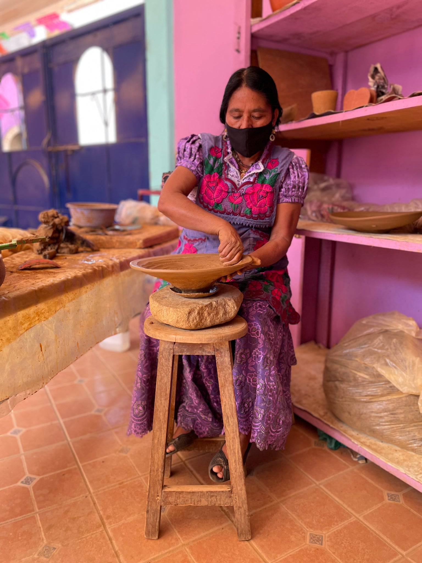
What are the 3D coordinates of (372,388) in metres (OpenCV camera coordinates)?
(0.75, 0.49, 1.91)

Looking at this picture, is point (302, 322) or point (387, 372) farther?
point (302, 322)

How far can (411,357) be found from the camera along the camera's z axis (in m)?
1.83

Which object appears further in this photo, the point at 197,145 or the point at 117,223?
the point at 117,223

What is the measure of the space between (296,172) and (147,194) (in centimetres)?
196

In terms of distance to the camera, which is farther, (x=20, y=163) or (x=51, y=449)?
(x=20, y=163)

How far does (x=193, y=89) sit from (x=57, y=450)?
8.51 feet

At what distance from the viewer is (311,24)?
2.10 m

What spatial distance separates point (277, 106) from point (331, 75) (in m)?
1.04

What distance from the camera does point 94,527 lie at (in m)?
1.59

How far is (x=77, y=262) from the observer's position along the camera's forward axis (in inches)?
76.9

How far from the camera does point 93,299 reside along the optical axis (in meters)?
1.86

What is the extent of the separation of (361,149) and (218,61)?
1.12m

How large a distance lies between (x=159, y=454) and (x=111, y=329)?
748mm

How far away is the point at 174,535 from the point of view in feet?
5.13

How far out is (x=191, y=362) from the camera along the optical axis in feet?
5.94

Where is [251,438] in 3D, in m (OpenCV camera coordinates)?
(0.16, 0.62, 1.64)

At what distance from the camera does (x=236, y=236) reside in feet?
5.02

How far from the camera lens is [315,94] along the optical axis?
209 centimetres

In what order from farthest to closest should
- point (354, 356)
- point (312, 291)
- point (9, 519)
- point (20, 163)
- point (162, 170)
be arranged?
point (20, 163) > point (162, 170) > point (312, 291) > point (354, 356) > point (9, 519)

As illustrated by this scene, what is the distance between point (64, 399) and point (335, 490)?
1.64 metres

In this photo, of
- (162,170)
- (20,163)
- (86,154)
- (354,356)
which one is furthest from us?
(20,163)

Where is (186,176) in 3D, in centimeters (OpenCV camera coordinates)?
(-11, -47, 185)
